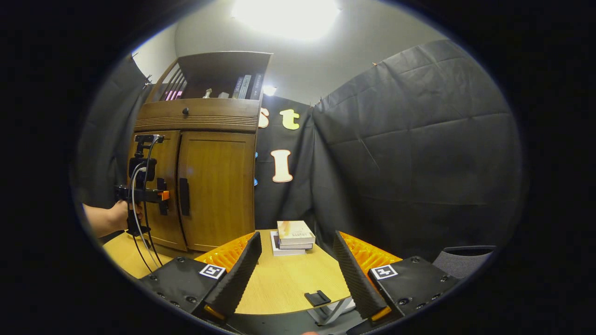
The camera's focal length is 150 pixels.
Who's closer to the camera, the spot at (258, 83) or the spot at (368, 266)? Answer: the spot at (368, 266)
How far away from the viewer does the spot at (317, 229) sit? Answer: 1059 mm
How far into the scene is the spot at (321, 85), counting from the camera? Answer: 1439 mm
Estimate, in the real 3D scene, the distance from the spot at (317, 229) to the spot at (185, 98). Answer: 1416 mm
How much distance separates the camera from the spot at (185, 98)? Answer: 624 mm
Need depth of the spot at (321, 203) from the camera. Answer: 1076 mm
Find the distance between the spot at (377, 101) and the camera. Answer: 664 mm
